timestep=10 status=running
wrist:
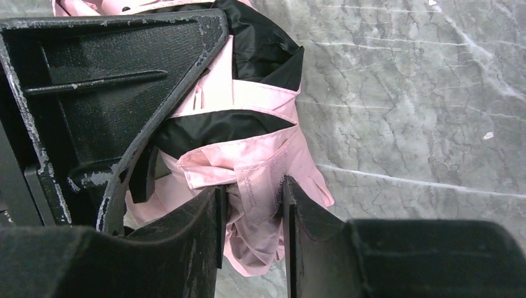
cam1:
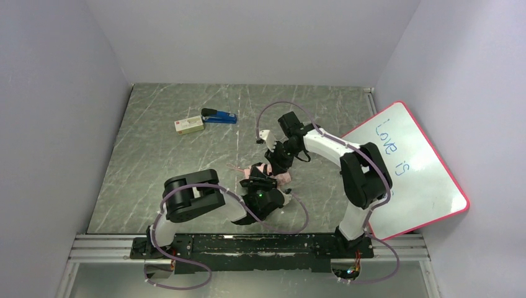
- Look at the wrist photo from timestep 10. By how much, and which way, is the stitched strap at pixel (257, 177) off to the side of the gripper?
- right by 0.001 meters
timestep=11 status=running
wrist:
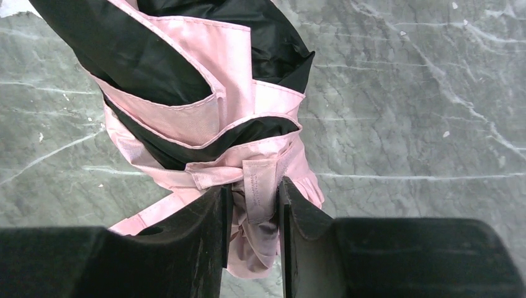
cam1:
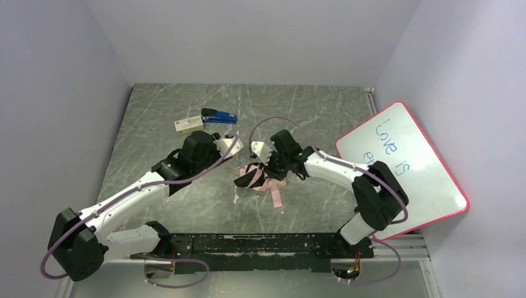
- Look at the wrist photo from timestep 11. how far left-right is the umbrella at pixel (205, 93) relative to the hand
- left by 0.016 meters
